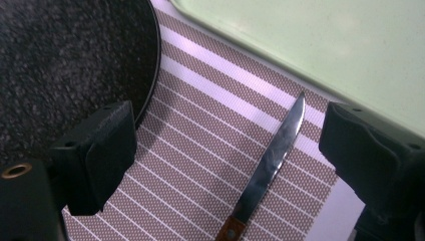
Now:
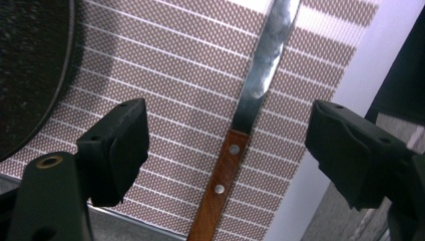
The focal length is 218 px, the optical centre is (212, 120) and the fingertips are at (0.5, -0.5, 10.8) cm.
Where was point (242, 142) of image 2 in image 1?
[238, 229]
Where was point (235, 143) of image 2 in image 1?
[232, 228]
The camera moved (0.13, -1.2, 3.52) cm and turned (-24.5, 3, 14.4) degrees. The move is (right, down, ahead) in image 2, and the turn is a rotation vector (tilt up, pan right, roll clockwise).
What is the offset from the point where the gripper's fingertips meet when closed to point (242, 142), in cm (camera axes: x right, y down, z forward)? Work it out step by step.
Same point in image 1: (238, 229)
Lens distortion: small
Corrected for the turn = (238, 229) rotated by (24.5, -3, -14.4) degrees = (237, 121)
Parallax in y = 121 - 142 = -21 px
Pixels from centre = 121 - 120 = 1 px
Depth = (focal length * move down - pixels from centre * move ahead) / parallax = (218 * (-1.2) - 1 * 3.52) / (-21) = (-261.6 - 3.52) / (-21) = -265.12 / (-21) = 12.6 cm
Right of the camera = (x - centre x) * depth / focal length = (242 - 212) * 12.6 / 218 = 1.7 cm
Down from the camera = (y - centre y) * depth / focal length = (142 - 120) * 12.6 / 218 = 1.3 cm
Offset = (right, down, depth) - fingertips = (1.7, 1.3, 12.6) - (0.5, -0.5, 10.8) = (1.2, 1.8, 1.8) cm
Is that point where the fingertips would close? no
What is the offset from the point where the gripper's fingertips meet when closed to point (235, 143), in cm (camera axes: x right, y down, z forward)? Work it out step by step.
Same point in image 1: (232, 228)
Lens distortion: small
Corrected for the turn = (232, 228) rotated by (24.5, -3, -14.4) degrees = (232, 122)
Parallax in y = 122 - 143 = -21 px
Pixels from centre = 122 - 120 = 2 px
Depth = (focal length * move down - pixels from centre * move ahead) / parallax = (218 * (-1.2) - 2 * 3.52) / (-21) = (-261.6 - 7.04) / (-21) = -268.64 / (-21) = 12.8 cm
Right of the camera = (x - centre x) * depth / focal length = (235 - 212) * 12.8 / 218 = 1.4 cm
Down from the camera = (y - centre y) * depth / focal length = (143 - 120) * 12.8 / 218 = 1.4 cm
Offset = (right, down, depth) - fingertips = (1.4, 1.4, 12.8) - (0.5, -0.5, 10.8) = (0.9, 1.9, 2.0) cm
Is that point where the fingertips would close? no
